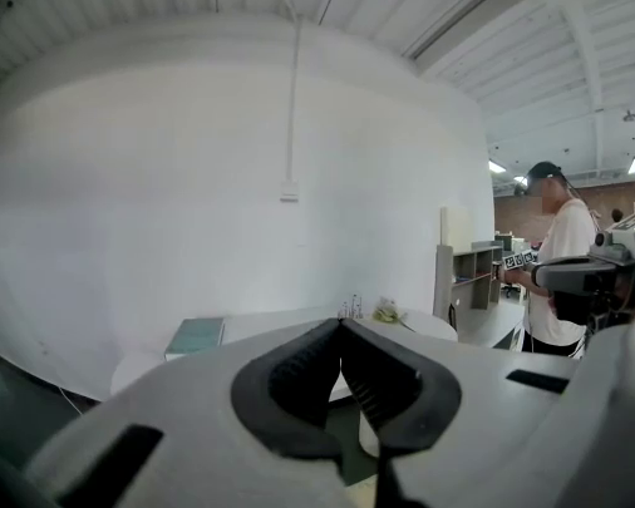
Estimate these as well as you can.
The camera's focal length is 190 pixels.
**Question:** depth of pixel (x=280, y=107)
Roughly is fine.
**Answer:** 79 cm.

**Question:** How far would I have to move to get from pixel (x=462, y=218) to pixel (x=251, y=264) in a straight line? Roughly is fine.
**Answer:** 158 cm.

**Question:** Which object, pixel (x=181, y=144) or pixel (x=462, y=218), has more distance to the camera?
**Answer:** Pixel (x=462, y=218).

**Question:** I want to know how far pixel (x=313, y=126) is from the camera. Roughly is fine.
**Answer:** 85 cm.

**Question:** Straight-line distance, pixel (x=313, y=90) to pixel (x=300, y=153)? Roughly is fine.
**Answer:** 40 cm.

